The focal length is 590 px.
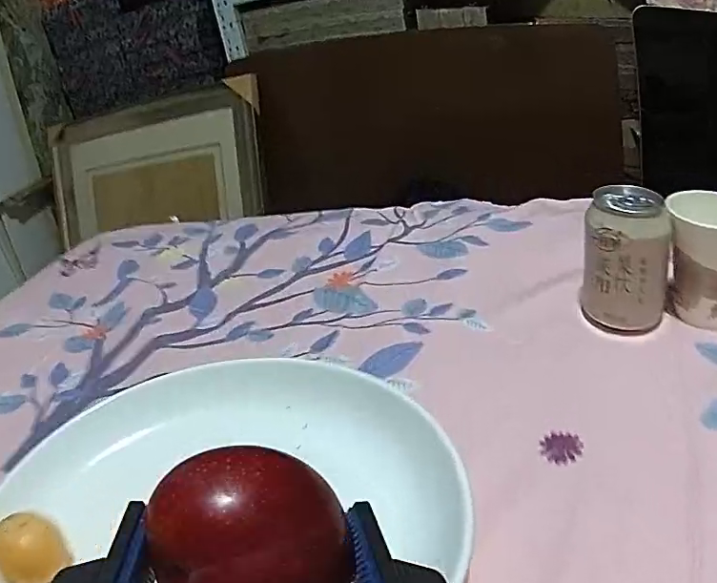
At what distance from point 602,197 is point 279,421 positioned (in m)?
0.27

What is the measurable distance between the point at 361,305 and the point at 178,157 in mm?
1080

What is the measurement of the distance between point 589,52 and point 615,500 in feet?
3.62

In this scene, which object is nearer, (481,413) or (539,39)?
(481,413)

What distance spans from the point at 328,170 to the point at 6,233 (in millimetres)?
914

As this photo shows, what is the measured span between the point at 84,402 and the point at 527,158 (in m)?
1.08

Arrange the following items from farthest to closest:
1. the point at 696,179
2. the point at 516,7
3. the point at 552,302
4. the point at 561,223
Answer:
the point at 516,7, the point at 696,179, the point at 561,223, the point at 552,302

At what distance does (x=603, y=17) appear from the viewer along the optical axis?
114.1cm

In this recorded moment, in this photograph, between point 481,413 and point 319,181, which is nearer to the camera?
point 481,413

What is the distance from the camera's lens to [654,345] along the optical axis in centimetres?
37.6

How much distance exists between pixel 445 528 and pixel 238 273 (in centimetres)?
37.4

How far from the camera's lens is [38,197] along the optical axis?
153.4 cm

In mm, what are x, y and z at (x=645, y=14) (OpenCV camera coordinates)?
(586, -554, 971)

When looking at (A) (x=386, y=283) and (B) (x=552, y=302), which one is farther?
(A) (x=386, y=283)

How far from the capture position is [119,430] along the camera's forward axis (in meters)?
0.33

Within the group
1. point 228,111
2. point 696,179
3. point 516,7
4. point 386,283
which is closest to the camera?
point 386,283

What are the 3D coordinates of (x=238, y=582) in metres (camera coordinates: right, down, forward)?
(-0.018, 0.046, 0.083)

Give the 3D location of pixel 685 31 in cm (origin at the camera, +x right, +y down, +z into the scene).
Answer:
(66.5, -52.6, 95.5)

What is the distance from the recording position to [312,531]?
0.303ft

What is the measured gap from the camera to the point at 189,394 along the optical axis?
1.155 ft

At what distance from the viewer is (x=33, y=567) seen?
0.23 m

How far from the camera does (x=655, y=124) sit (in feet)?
3.48

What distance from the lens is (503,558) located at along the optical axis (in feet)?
0.82
